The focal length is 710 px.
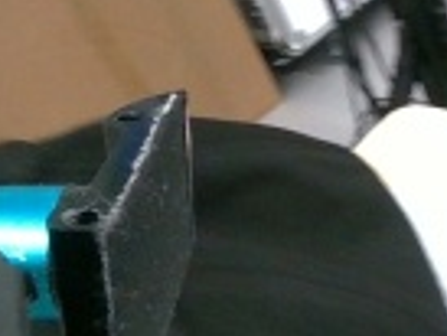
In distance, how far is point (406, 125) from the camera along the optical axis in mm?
582

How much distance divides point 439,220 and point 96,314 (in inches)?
17.23

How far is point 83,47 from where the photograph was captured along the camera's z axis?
5.592 feet

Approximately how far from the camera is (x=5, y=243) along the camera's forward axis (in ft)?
0.251

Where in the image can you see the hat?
(295, 317)

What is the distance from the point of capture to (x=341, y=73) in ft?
6.620

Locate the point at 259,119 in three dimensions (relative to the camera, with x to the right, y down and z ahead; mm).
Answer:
(107, -142, 2032)

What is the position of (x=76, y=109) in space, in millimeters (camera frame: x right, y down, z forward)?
(-347, -144, 1744)

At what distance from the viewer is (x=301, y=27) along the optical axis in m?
1.973

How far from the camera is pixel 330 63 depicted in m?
2.087

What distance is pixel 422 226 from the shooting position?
0.482 meters

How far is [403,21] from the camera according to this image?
1329 millimetres
